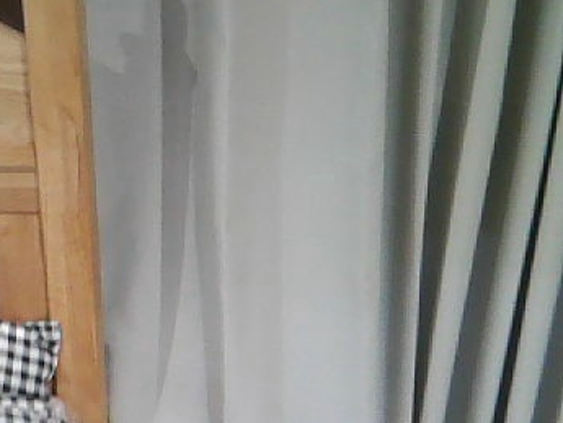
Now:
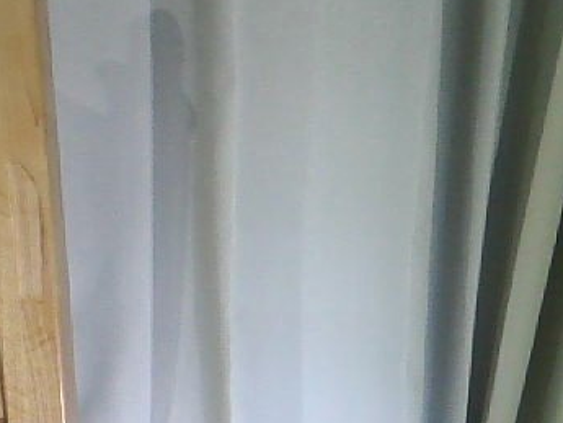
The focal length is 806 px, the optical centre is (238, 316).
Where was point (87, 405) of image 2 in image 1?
[109, 310]
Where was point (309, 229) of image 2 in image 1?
[286, 168]
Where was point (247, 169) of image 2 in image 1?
[237, 117]
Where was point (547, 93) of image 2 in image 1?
[477, 61]
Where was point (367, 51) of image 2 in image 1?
[332, 25]
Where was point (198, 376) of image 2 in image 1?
[198, 286]
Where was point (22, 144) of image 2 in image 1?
[65, 92]
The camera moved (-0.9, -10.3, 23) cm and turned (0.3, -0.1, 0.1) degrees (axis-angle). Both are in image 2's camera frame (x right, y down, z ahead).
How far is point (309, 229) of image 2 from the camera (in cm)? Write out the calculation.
Match in image 1: (286, 168)
Lens distortion: small
Without the rotation = (286, 168) rotated by (-0.3, 0.1, -0.1) degrees = (287, 172)
Disparity in y = 172 - 229 = -57 px
Pixels from centre = 172 - 316 = -144 px
Depth = (focal length * move down - pixels from centre * move ahead) / disparity = (806 * (-10.3) - (-144) * 23) / (-57) = (-8301.8 - (-3312)) / (-57) = -4989.8 / (-57) = 87.5 cm
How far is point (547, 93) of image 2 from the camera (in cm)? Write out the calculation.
Match in image 1: (477, 61)
Lens distortion: small
Without the rotation = (477, 61) rotated by (-0.3, 0.1, -0.1) degrees = (478, 65)
Disparity in x = 478 - 547 = -69 px
Pixels from centre = 478 - 238 = 240 px
Depth = (focal length * move right - pixels from centre * move ahead) / disparity = (806 * (-0.9) - 240 * 23) / (-69) = (-725.4 - 5520) / (-69) = -6245.4 / (-69) = 90.5 cm
